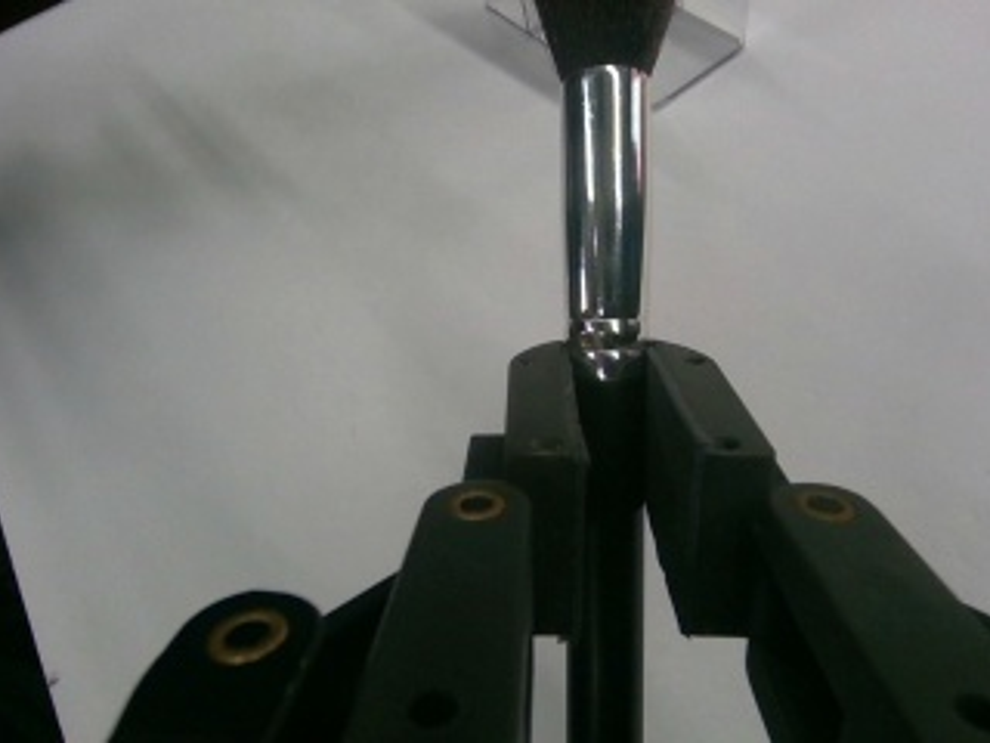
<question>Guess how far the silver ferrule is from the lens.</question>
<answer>That's 0.085 m.</answer>
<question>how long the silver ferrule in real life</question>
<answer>Somewhere around 0.040 m.</answer>
